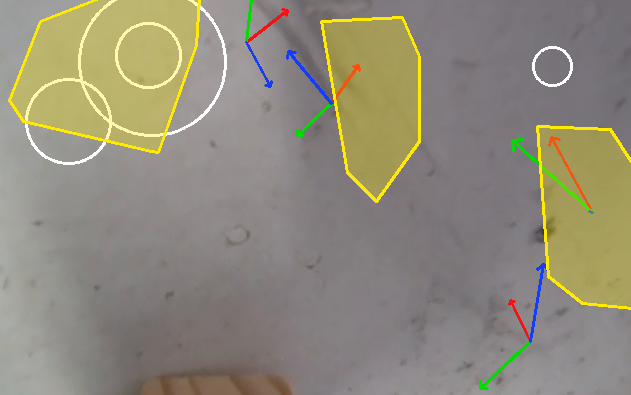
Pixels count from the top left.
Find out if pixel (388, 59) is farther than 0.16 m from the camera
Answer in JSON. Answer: {"value": false}
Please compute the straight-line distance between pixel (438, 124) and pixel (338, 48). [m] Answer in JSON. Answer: {"value_m": 0.025}
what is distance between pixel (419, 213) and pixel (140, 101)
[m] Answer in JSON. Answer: {"value_m": 0.057}
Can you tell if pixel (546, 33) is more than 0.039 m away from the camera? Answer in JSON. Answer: {"value": true}
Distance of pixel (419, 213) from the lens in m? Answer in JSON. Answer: {"value_m": 0.090}
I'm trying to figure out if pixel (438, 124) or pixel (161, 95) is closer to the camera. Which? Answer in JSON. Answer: {"value": "pixel (161, 95)"}
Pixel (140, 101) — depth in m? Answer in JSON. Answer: {"value_m": 0.058}
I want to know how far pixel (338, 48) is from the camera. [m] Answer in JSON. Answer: {"value_m": 0.068}
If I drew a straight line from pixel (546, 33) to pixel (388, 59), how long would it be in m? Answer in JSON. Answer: {"value_m": 0.030}
